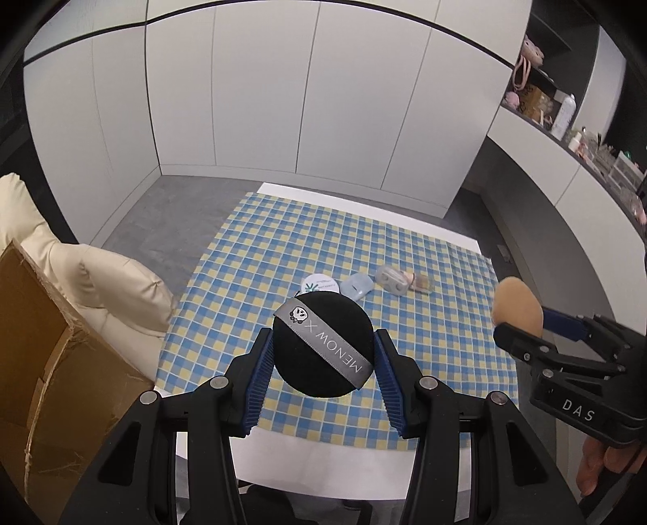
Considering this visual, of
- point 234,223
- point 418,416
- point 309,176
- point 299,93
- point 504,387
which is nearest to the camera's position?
point 418,416

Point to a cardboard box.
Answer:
(44,355)

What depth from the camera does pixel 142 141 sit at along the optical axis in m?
1.05

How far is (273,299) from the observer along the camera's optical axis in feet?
1.19

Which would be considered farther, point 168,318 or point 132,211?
point 132,211

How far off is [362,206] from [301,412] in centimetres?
42.7

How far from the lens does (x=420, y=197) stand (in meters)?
1.40

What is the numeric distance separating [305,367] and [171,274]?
1020 millimetres

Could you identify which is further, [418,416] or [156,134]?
[156,134]

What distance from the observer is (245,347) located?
0.31m

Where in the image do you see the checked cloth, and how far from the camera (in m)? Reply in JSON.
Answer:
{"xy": [424, 343], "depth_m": 0.350}

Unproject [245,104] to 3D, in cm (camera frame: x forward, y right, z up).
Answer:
(102.8, -37.8, 83.1)

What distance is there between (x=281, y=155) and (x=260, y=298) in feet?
3.69

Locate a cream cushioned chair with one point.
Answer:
(92, 274)

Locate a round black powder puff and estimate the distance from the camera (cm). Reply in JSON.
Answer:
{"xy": [323, 323], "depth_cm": 10.8}

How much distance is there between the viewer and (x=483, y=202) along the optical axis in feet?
5.74

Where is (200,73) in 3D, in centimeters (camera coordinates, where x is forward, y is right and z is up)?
(86.5, -60.5, 98.8)

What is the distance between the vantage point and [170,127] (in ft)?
3.60

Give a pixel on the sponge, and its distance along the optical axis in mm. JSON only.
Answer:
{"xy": [518, 307], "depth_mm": 103}

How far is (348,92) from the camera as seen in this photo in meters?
0.96

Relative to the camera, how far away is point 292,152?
1248 mm

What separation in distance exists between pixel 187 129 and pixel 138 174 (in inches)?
15.65
